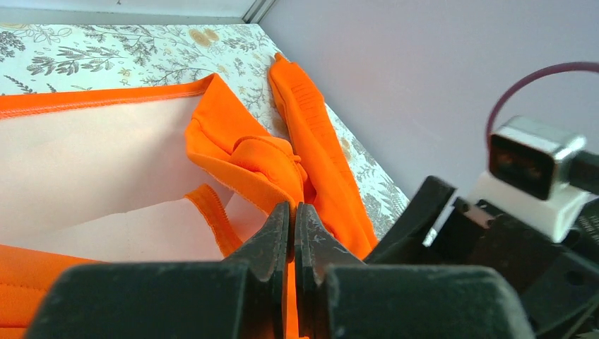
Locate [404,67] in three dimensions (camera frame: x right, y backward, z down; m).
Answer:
(0.228, -0.667, -0.232)

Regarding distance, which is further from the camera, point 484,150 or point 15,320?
point 484,150

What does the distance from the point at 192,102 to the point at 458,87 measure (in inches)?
21.53

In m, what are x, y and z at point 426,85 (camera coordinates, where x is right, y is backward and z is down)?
(0.278, -0.666, -0.191)

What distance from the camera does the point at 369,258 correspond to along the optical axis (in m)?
0.209

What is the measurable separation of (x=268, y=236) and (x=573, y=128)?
0.763 metres

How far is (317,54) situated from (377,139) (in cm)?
25.2

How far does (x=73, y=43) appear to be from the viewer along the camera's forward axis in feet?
1.074

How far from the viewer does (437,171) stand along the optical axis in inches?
28.90

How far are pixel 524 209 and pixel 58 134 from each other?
0.369 metres

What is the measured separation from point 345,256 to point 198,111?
13.97 inches

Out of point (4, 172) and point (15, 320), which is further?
point (4, 172)

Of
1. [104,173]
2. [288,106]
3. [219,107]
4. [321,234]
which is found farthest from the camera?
[288,106]

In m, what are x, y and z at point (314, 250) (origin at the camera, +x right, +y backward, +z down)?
(0.004, -0.086, 0.022)

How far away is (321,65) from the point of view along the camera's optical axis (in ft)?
2.377

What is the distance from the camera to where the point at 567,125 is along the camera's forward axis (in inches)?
23.87

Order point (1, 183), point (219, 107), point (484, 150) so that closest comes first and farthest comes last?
point (1, 183)
point (219, 107)
point (484, 150)

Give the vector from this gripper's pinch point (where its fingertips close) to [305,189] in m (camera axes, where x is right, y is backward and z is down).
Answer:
(0.009, -0.288, 0.006)

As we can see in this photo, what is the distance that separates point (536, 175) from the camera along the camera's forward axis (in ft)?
0.594

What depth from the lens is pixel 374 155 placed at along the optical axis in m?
0.769

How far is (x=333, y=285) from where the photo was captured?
0.032m

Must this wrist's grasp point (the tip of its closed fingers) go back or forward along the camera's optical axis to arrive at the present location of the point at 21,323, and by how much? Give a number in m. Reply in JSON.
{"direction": "forward", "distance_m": 0.032}

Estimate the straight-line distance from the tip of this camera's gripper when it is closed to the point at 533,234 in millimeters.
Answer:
146

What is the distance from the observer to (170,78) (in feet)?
1.325

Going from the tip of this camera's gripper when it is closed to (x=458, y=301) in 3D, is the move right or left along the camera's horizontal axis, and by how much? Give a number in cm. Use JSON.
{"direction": "right", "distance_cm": 1.8}

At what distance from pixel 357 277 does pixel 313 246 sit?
0.058 metres

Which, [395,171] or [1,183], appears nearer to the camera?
[1,183]
